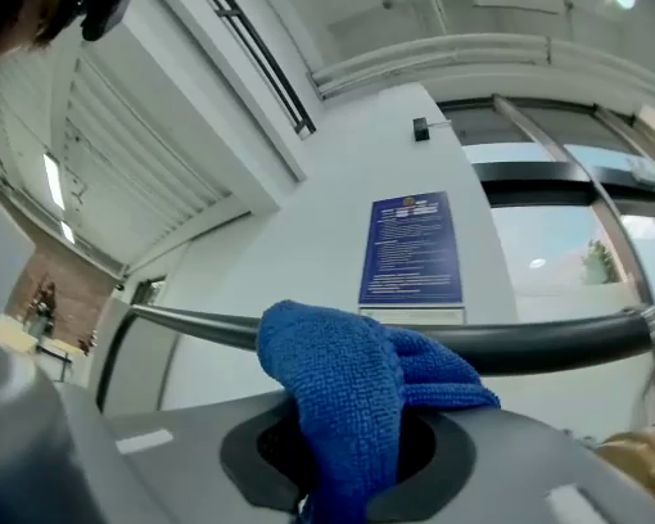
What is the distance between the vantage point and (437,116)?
1.043m

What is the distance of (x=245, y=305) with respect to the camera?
84.8 cm

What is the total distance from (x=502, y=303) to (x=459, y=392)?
48.4 centimetres

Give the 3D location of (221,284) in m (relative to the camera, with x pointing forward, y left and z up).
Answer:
(1.067, 0.611, -0.118)

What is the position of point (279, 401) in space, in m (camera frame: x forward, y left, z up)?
(0.072, 0.023, -0.060)

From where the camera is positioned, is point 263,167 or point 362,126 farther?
point 362,126

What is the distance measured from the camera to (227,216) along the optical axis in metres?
1.462

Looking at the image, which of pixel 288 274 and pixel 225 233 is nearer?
pixel 288 274

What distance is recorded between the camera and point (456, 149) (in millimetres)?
763

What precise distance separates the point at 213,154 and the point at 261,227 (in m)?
0.490

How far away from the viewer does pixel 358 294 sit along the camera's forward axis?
0.583 m

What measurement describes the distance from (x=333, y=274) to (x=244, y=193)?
2.737 ft

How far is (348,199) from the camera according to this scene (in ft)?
2.936

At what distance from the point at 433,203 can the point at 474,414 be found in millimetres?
725

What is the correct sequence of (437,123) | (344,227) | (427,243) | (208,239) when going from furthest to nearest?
(208,239), (437,123), (344,227), (427,243)

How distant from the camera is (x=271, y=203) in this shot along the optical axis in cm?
116.8

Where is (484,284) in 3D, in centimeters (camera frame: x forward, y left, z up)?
(40.9, -41.2, -5.1)

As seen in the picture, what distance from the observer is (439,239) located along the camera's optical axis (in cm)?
54.4

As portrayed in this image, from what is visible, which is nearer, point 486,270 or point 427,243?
point 486,270

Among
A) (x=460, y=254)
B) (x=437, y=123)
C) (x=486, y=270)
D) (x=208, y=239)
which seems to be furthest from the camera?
(x=208, y=239)

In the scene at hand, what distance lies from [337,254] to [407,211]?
1.014ft

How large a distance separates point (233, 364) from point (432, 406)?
0.837 m

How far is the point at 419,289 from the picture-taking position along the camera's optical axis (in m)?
0.491
